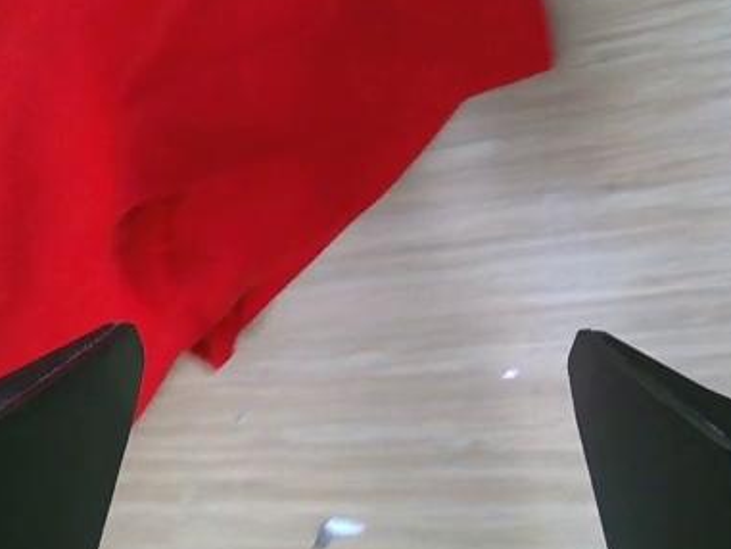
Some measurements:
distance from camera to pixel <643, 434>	112mm.
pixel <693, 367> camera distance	241mm.
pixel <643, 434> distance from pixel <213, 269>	182mm.
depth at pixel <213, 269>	265mm.
